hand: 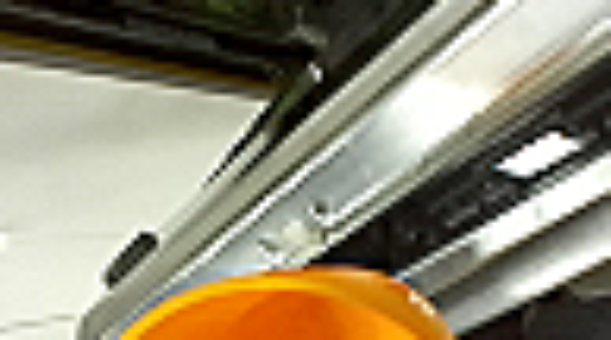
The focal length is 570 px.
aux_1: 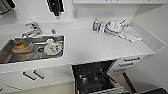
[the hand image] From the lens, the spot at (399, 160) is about 26.3cm away.
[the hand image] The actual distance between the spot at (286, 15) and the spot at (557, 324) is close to 66.6cm.
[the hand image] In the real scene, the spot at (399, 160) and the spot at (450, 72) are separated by 4.8cm, point to point.
